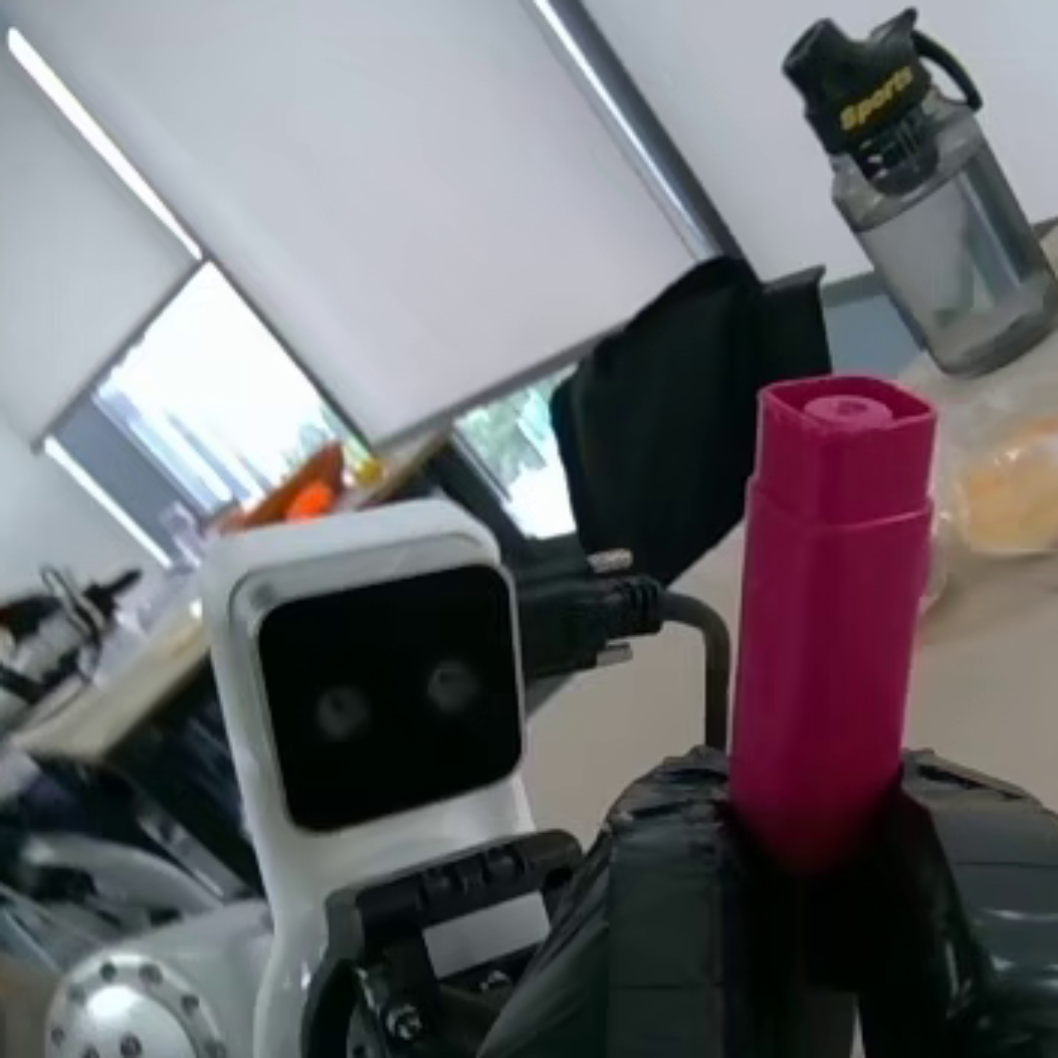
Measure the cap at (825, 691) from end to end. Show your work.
Actual span ≈ 3.4 cm
Opposite edges: (811, 870), (852, 377)
Apparent span = √((852 - 811)² + (870 - 377)²) = 495 px
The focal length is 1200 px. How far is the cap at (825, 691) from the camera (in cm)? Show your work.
Depth = focal length · actual span / apparent span = 1200 · 3.4 / 495 = 8.2 cm
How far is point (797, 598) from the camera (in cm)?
7.8
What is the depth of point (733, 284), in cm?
97.1
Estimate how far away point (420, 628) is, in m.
0.19
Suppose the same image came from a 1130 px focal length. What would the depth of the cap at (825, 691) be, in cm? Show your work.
Depth = focal length · actual span / apparent span = 1130 · 3.4 / 495 = 7.8 cm
